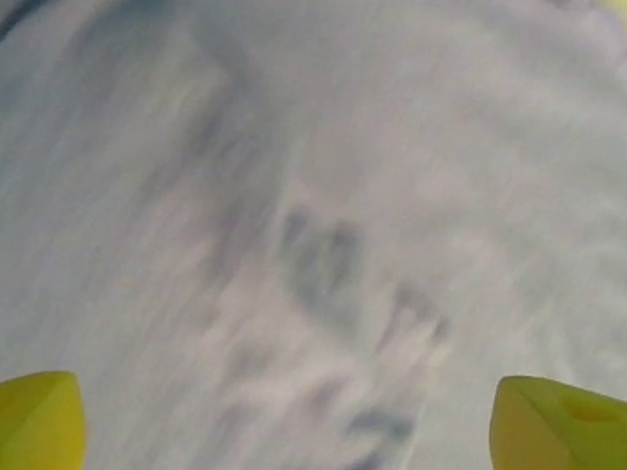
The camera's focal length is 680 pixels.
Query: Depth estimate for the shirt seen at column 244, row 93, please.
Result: 19.7 cm
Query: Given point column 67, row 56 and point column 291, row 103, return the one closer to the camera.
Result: Point column 67, row 56
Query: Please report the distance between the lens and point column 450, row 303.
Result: 26.5 cm
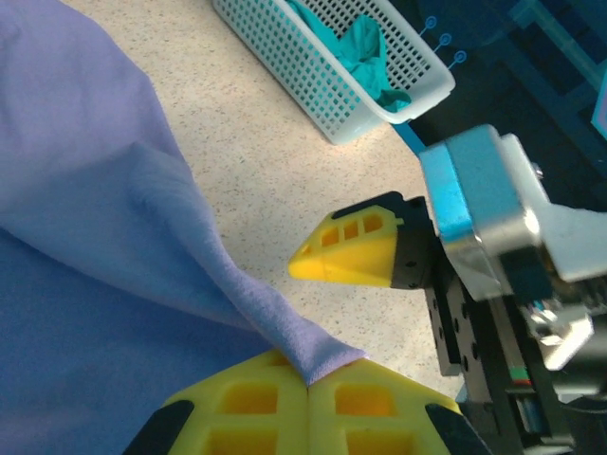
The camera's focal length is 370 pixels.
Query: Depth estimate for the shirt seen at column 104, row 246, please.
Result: 25.2 cm
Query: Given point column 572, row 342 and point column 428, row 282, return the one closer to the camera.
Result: Point column 572, row 342
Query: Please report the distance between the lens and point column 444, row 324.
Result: 18.5 cm
